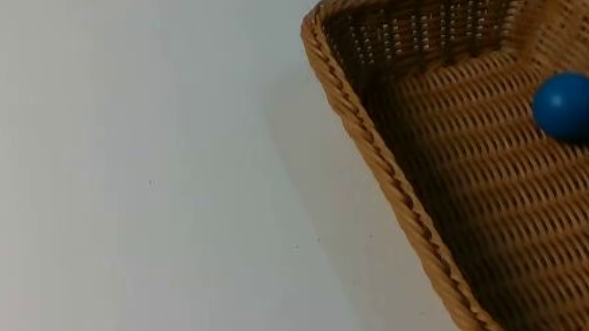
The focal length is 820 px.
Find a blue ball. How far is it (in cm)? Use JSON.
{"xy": [569, 104], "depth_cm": 52.3}
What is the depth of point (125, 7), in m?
0.664
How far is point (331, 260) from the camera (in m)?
0.494
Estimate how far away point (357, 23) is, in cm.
56.1
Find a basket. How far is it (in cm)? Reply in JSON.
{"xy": [566, 254], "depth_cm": 48.7}
